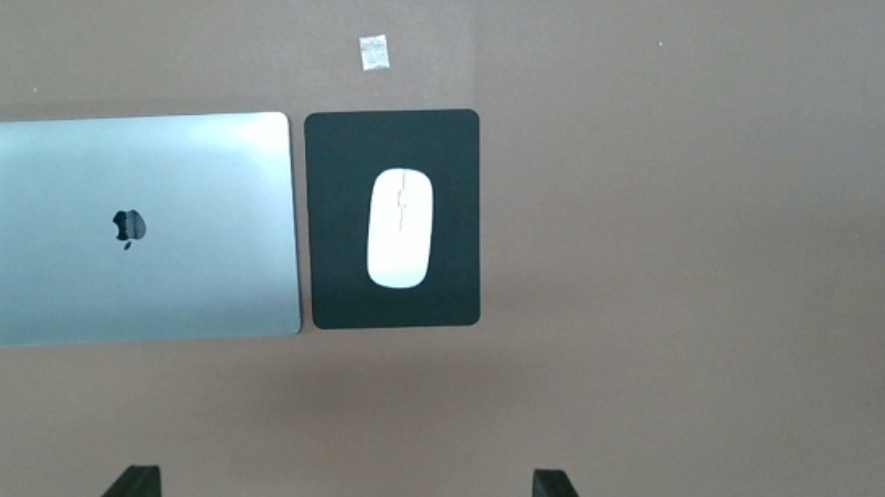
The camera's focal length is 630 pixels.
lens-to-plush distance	No plush in view.
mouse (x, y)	(400, 228)
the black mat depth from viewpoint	0.587 meters.
